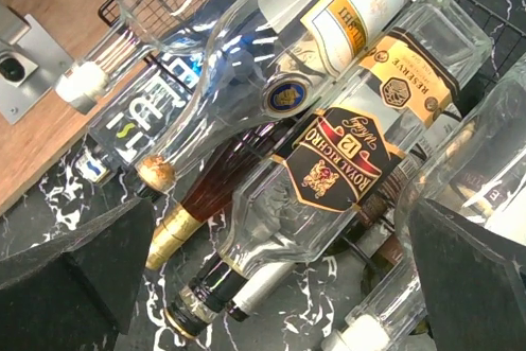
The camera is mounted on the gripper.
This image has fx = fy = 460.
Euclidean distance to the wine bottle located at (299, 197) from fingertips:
13.3 cm.
